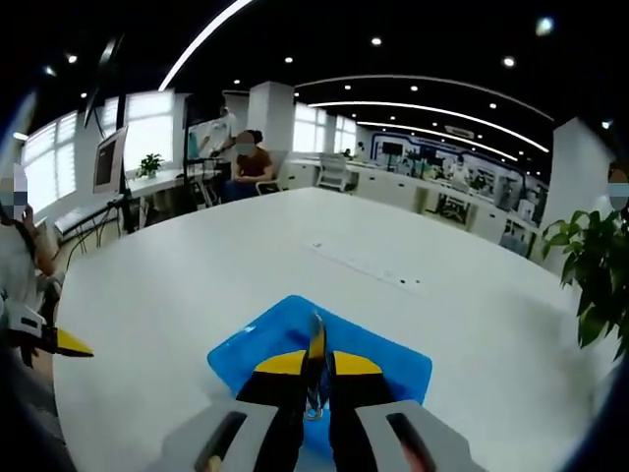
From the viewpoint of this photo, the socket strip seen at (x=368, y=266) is 40 cm away.
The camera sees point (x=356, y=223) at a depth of 62 cm.
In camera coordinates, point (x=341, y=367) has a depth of 8 cm.
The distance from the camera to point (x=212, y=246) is 43 cm.
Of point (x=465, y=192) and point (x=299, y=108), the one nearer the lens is point (x=465, y=192).
